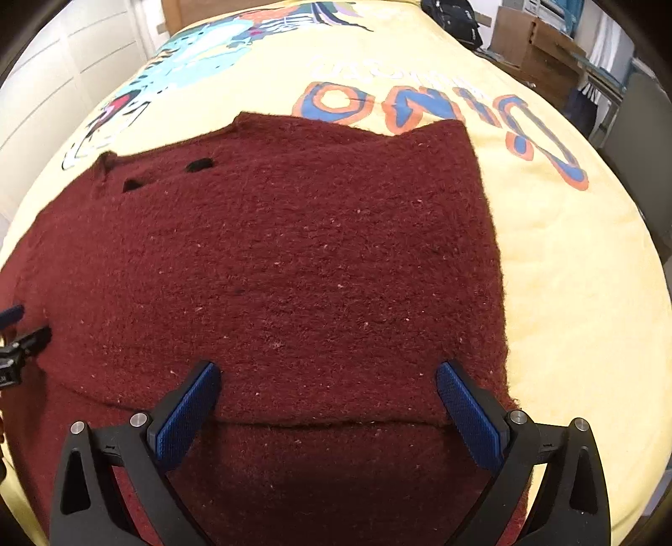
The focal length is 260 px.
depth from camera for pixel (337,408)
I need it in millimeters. 94
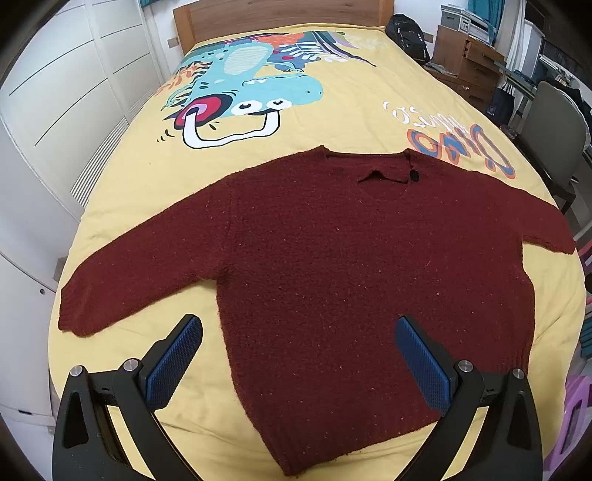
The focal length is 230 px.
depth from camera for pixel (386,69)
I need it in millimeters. 713
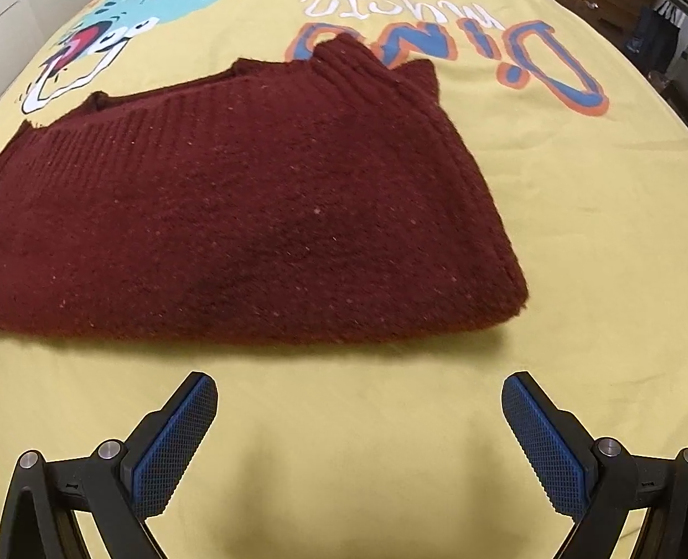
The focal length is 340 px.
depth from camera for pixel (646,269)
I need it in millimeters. 180
